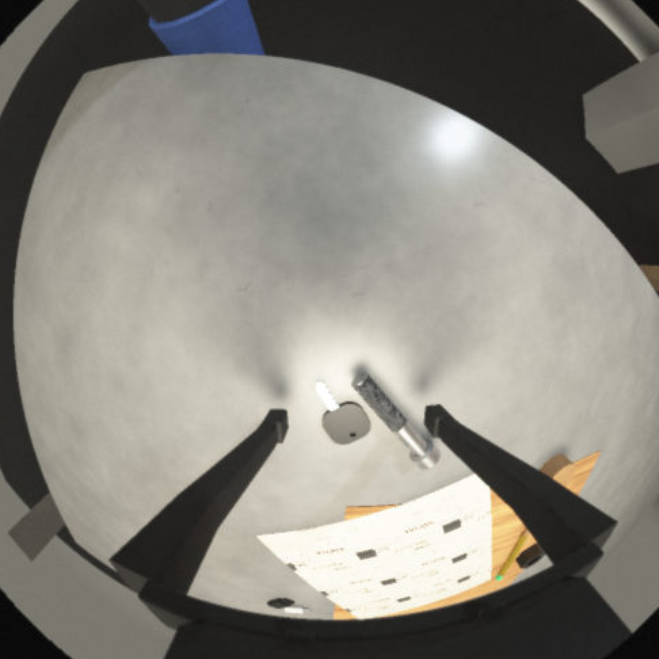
Depth-wise, of the key at x=343, y=418 and the pencil at x=513, y=553, the nearer is the key.
Of the cylinder at x=559, y=469 and the plug at x=280, y=602, the one nearer the lens is the cylinder.
Of point x=515, y=324 and point x=107, y=482, the more remote from the camera is point x=107, y=482.
Seen from the camera, the bolt at x=396, y=422 lies at a depth of 14.8 cm.
